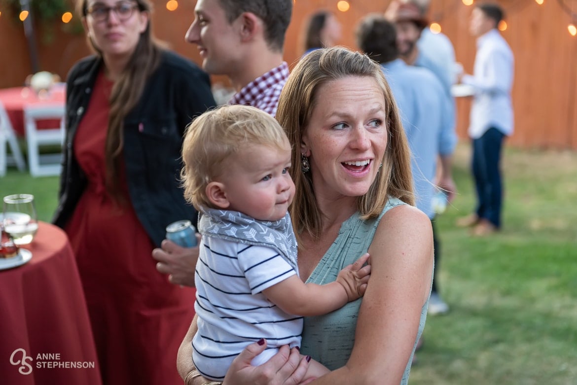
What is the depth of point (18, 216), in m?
2.74
